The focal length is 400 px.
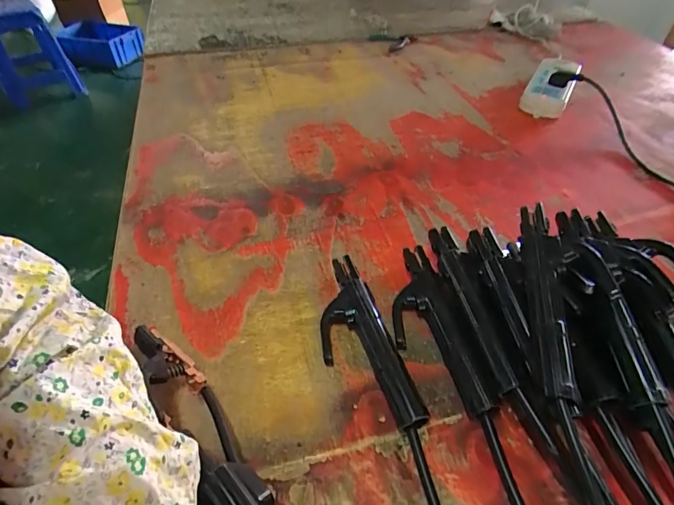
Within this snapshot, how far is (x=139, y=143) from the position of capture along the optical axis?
61.3 centimetres

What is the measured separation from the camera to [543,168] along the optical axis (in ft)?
2.003

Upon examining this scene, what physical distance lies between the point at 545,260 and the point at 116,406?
0.357 m

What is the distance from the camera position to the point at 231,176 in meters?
0.584

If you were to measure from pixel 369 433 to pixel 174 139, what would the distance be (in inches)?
21.11

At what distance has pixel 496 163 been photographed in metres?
0.617

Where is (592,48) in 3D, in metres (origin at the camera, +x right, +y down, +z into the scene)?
(0.580, -0.463, 0.910)

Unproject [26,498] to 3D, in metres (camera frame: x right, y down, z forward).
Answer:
(-0.165, 0.131, 0.214)

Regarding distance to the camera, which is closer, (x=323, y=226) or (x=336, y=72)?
(x=323, y=226)

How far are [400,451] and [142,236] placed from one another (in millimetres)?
391

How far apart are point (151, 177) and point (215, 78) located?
30.1 centimetres

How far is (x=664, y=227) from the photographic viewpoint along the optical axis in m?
0.532

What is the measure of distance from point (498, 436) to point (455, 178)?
367 mm

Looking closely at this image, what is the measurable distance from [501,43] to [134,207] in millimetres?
937

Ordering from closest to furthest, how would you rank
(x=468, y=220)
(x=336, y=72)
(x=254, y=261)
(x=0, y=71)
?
(x=254, y=261), (x=468, y=220), (x=336, y=72), (x=0, y=71)

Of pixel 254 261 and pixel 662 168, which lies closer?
pixel 254 261

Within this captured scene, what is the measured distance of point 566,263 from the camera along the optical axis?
0.360 meters

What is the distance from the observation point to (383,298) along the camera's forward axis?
443 millimetres

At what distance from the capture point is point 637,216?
544mm

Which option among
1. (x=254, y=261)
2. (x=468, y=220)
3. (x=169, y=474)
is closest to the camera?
(x=169, y=474)

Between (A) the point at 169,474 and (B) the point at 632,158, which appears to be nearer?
(A) the point at 169,474

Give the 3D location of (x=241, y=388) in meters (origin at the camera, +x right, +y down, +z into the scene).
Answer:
(-0.089, 0.127, 0.374)

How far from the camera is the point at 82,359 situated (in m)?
0.262
